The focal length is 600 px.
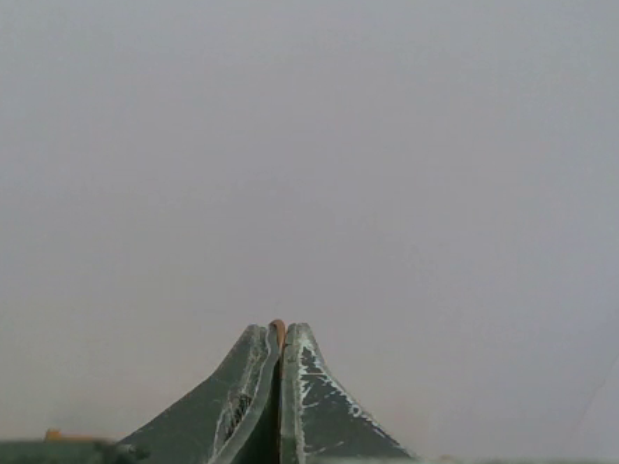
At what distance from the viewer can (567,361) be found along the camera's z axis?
849 millimetres

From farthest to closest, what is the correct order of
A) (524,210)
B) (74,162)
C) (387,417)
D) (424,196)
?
(387,417), (524,210), (424,196), (74,162)

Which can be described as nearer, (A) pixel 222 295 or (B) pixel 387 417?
(A) pixel 222 295

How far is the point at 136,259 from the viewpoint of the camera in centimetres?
58.3

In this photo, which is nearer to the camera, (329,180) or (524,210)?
(329,180)

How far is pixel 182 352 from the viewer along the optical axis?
2.100 ft

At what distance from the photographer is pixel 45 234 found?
54.6 centimetres

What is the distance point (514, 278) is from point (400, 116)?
10.99 inches

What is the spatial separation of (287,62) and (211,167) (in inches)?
4.73

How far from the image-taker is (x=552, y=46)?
63.7cm

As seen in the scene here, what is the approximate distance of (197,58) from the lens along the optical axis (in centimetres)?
52.8

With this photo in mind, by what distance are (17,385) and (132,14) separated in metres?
0.374

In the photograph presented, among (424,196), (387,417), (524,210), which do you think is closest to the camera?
(424,196)

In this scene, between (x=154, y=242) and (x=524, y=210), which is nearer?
(x=154, y=242)

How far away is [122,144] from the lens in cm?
53.7

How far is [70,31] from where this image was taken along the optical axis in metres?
0.489

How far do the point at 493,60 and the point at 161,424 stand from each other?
61.1cm

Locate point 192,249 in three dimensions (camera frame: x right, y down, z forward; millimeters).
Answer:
(-116, 17, 597)

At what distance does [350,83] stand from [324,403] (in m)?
0.518

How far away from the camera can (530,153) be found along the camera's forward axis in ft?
2.238

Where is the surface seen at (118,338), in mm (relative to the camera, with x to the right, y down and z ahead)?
(-194, 109, 610)

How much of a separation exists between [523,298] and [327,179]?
1.086ft

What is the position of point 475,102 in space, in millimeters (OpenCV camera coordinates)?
(176, -136, 633)
